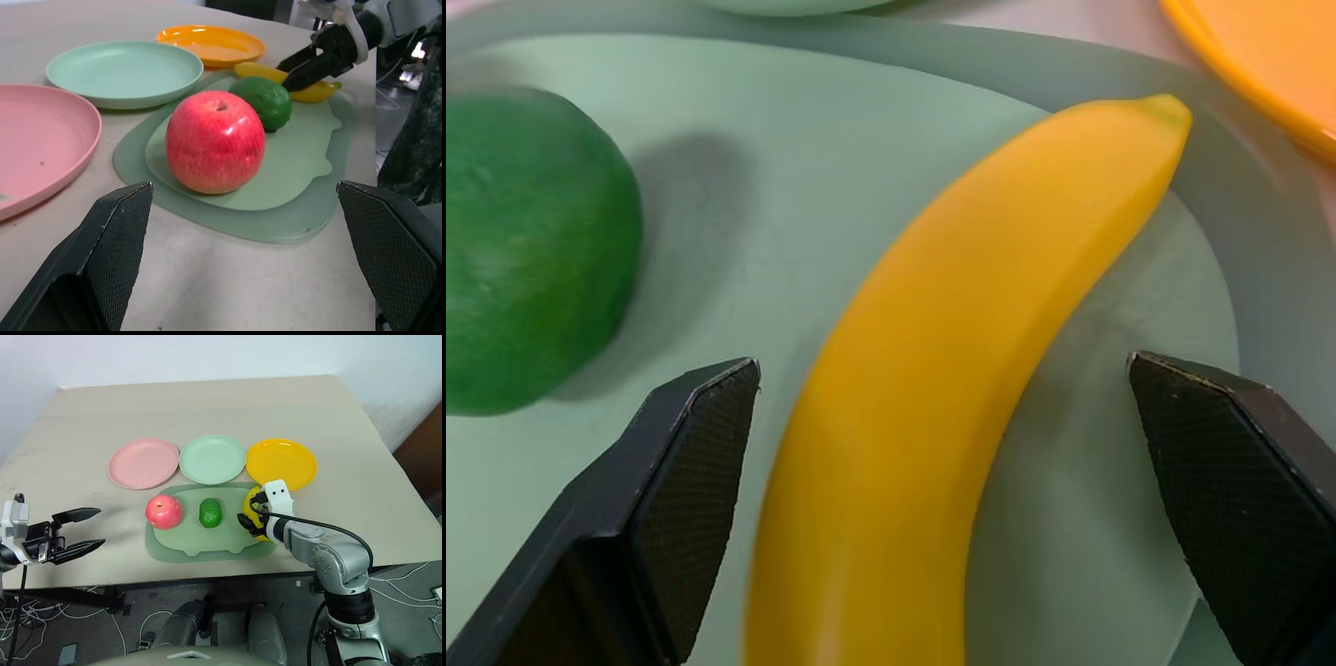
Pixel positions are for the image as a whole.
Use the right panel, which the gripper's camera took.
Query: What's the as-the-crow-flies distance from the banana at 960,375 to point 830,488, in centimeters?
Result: 3 cm or so.
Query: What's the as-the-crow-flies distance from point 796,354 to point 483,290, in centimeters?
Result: 6 cm or so.
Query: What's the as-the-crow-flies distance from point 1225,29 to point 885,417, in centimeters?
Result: 10 cm or so.
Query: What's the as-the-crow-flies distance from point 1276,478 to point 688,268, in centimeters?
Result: 12 cm or so.
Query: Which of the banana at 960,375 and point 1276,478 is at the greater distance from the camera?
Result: The banana at 960,375, it's more distant.
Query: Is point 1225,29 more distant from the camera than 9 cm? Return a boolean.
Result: true
